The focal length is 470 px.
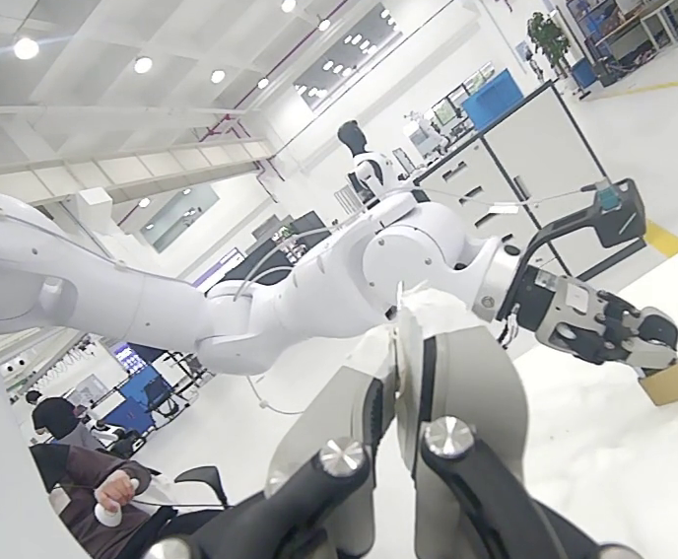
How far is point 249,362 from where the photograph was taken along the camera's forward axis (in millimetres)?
564

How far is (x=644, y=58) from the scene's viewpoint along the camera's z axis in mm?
5465

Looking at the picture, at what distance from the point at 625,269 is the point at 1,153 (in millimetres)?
6142

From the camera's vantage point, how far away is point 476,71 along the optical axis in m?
6.06

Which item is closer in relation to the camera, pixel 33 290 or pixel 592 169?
pixel 33 290

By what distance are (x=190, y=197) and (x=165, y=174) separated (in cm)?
57.9

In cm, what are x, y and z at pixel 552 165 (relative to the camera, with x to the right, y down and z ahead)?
(95.5, -51.4, 207.3)

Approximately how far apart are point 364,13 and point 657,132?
4284 millimetres

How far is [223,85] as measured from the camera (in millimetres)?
6763

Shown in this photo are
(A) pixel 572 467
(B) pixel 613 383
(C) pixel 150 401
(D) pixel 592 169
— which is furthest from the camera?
(C) pixel 150 401

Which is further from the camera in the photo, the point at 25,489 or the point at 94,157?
the point at 94,157

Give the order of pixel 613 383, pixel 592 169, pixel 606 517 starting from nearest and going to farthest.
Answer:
pixel 606 517
pixel 613 383
pixel 592 169

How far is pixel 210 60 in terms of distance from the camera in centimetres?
639.7

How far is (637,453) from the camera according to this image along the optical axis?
379 mm

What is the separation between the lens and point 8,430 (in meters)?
0.37

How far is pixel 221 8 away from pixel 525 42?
12.173 feet

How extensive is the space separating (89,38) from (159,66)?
1097mm

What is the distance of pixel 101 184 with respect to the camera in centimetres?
612.1

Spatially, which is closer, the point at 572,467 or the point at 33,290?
the point at 572,467

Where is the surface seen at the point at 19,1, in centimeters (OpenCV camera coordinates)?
(-267.9, -234.1, 413.2)

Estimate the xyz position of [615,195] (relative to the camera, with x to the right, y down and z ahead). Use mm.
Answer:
(214, -66, 353)

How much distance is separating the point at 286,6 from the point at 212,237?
3.05 meters

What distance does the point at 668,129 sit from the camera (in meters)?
3.31
